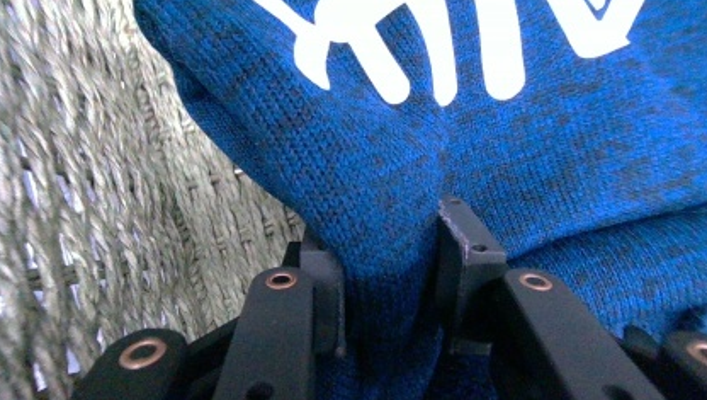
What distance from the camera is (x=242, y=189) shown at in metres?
0.158

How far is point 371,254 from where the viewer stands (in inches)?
3.10

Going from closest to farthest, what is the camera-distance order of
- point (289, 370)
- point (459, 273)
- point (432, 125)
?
point (289, 370) → point (459, 273) → point (432, 125)

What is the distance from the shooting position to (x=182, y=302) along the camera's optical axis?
0.453 ft

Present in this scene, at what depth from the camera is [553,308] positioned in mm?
62

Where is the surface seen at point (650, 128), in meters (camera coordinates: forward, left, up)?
(0.102, -0.083, 0.020)

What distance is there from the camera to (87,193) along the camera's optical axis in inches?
4.16

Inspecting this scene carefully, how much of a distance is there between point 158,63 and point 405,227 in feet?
0.463

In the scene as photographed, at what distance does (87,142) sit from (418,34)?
10.3 centimetres

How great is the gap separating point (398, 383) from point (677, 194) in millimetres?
93

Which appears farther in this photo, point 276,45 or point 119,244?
point 119,244

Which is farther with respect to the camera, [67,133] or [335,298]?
[67,133]

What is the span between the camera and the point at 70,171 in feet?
0.335

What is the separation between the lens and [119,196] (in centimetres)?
12.0

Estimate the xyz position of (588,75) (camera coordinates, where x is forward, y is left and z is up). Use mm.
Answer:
(105, -68, 36)

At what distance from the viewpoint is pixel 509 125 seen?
0.105 metres

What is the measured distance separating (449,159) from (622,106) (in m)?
0.052

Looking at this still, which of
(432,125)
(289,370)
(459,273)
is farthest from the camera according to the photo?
(432,125)

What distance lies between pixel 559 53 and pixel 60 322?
146 mm

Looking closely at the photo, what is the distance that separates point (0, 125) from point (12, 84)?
0.047ft

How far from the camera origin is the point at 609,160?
102mm

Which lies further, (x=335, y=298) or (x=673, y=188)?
(x=673, y=188)

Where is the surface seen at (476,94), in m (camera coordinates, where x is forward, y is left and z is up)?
(0.104, -0.035, 0.030)
